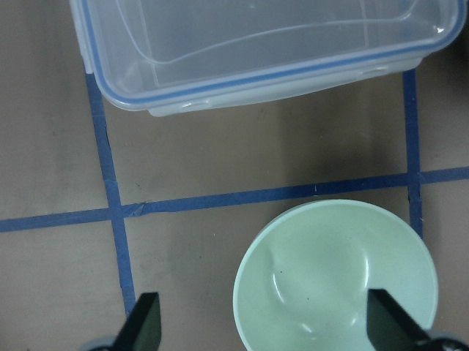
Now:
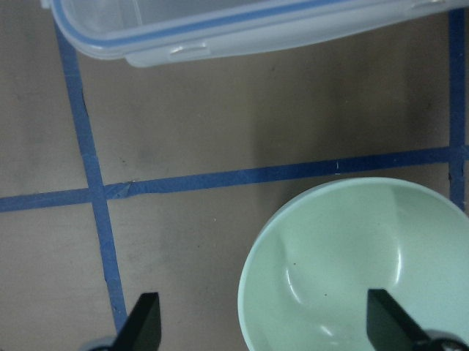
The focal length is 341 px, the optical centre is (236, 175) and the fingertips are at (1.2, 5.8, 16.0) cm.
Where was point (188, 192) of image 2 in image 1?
[192, 211]
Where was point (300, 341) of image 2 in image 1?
[285, 337]
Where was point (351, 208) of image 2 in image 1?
[327, 224]
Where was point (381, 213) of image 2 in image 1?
[351, 229]
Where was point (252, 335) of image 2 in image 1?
[245, 332]
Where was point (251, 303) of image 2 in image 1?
[244, 305]
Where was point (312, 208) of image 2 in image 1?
[295, 224]
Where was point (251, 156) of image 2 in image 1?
[244, 181]
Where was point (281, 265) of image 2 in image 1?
[269, 272]
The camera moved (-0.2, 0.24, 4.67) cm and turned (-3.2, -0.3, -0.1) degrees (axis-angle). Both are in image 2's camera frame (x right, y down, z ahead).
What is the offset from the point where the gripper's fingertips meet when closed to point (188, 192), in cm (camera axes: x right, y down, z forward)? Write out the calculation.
In image 1: (192, 211)
Lens distortion: small
With the camera's turn undone = (192, 211) rotated by (3.2, 0.3, 0.1) degrees = (194, 192)
Parallax in x = 194 - 188 = 6 px, too small to triangulate
Estimated depth ≈ 22.7 cm
Right of the camera = (x - centre x) × depth / focal length = (188 - 236) × 22.7 / 341 = -3.2 cm
Down from the camera = (y - centre y) × depth / focal length = (192 - 175) × 22.7 / 341 = 1.1 cm
Offset = (right, down, depth) - fingertips = (-3.2, 1.1, 22.7) - (1.2, 5.8, 16.0) = (-4.4, -4.7, 6.7) cm
Between the fingers? no
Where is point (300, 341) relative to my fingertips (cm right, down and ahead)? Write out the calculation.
In image 1: (285, 337)
Lens distortion: small
With the camera's turn undone = (285, 337) rotated by (3.2, 0.3, 0.1) degrees = (285, 314)
Parallax in y = 314 - 341 = -27 px
Pixels from centre = 314 - 175 = 139 px
Depth = (focal length × move down - pixels from centre × move ahead) / parallax = (341 × 0.24 - 139 × 4.67) / (-27) = (81.84 - 649.13) / (-27) = -567.29 / (-27) = 21.0 cm
Right of the camera = (x - centre x) × depth / focal length = (300 - 236) × 21.0 / 341 = 3.9 cm
Down from the camera = (y - centre y) × depth / focal length = (341 - 175) × 21.0 / 341 = 10.2 cm
Offset = (right, down, depth) - fingertips = (3.9, 10.2, 21.0) - (1.2, 5.8, 16.0) = (2.7, 4.4, 5.0) cm
Between the fingers? no
